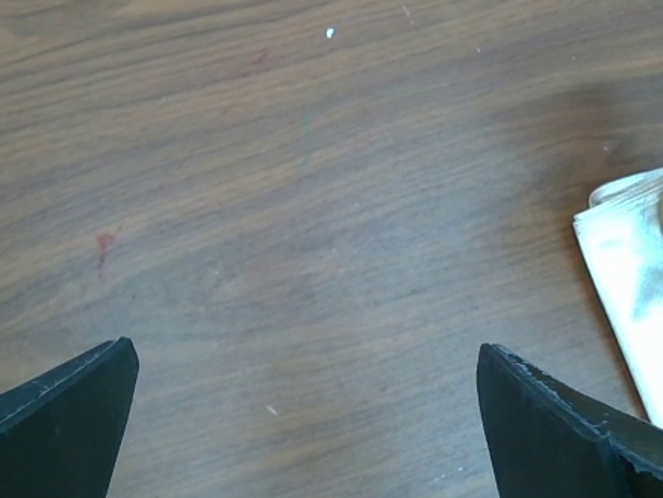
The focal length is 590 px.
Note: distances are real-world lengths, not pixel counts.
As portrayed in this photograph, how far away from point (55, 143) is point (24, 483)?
272 millimetres

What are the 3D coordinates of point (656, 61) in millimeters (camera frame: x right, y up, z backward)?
(197, 114, -355)

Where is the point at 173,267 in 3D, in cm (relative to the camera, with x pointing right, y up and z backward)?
(-8.5, -1.0, -31.9)

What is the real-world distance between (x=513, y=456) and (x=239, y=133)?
25.6 cm

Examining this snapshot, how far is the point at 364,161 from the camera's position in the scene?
1.098 ft

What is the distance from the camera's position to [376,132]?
33.8 cm

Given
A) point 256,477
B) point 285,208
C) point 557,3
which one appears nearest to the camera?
point 256,477

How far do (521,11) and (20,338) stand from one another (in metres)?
0.340

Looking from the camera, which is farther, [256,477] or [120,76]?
[120,76]

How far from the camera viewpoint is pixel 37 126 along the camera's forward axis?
1.075 ft

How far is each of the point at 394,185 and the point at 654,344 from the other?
0.543 feet

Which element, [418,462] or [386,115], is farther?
[386,115]

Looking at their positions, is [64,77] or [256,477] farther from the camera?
[64,77]

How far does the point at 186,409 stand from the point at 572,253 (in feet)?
0.752

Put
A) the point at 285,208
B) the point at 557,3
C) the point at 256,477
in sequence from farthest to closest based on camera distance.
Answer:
the point at 557,3, the point at 285,208, the point at 256,477

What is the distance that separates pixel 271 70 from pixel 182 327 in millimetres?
153

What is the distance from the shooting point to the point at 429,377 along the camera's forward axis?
0.317 meters

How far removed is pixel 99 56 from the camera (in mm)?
336

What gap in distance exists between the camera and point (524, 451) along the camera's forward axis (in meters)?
0.112

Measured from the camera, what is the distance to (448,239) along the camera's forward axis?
1.083 feet

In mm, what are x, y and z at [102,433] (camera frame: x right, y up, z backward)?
(-49, -40, -126)

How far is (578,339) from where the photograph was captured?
1.066 ft

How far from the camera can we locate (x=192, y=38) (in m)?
0.341
